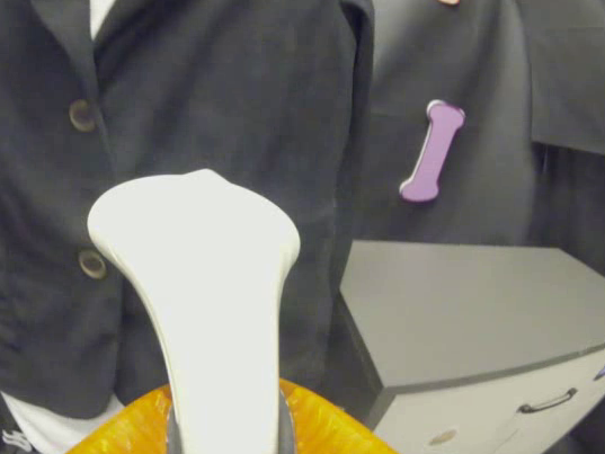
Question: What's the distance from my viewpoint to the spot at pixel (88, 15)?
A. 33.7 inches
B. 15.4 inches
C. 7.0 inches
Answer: C.

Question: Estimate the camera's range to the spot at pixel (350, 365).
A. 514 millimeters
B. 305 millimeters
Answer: B.

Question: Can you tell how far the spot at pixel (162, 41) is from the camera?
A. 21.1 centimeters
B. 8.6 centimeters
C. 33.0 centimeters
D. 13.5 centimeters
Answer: A.

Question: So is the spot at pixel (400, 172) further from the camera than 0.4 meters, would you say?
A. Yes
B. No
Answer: A.

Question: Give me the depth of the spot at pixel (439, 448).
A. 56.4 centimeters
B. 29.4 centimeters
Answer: B.

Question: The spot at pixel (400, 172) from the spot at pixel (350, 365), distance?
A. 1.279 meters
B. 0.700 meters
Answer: B.

